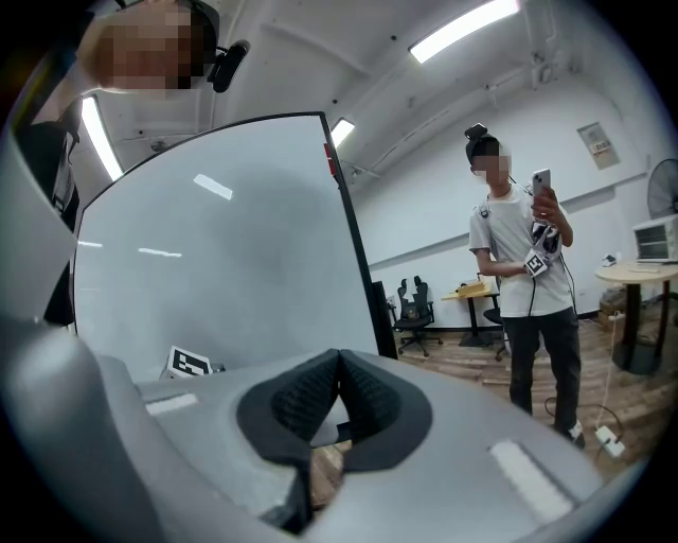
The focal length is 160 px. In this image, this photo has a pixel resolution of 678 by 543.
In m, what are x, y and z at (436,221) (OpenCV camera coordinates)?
(1.471, -0.742, 2.166)

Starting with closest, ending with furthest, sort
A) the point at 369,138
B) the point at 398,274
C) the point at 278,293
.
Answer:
the point at 278,293
the point at 369,138
the point at 398,274

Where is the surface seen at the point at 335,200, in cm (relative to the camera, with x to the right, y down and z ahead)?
(-1.2, -16.2, 35.9)

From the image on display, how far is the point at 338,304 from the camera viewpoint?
328 millimetres

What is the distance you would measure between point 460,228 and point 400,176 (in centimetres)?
136.8

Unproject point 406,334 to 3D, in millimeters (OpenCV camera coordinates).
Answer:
(1217, 1192, 2713)

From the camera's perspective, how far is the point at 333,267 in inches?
13.25

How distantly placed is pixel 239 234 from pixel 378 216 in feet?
9.991

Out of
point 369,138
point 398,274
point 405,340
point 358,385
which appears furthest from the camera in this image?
point 398,274

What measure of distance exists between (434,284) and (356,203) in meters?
2.369

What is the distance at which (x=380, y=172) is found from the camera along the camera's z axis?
9.068 feet

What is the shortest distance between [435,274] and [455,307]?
23.03 inches

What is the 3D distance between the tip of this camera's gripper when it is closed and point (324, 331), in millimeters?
222

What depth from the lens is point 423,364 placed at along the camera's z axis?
1.666 metres

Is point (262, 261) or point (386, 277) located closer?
point (262, 261)

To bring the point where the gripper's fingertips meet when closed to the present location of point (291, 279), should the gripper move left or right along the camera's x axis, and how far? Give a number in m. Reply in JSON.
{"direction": "left", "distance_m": 0.091}

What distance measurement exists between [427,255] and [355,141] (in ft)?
6.922

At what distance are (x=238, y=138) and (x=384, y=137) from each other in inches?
102.15

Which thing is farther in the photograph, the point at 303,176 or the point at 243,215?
the point at 303,176

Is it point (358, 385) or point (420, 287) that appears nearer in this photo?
point (358, 385)

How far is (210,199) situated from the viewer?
30.5cm

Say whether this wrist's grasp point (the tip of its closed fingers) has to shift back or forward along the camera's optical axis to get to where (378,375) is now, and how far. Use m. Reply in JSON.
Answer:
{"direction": "back", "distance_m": 0.036}

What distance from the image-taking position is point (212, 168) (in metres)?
0.314

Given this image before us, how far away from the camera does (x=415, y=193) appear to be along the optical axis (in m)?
2.352

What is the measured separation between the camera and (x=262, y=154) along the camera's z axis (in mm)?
344

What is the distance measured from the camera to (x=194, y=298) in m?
0.272

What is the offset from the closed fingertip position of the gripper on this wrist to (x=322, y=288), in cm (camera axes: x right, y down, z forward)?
(-2.9, -1.4, 22.0)
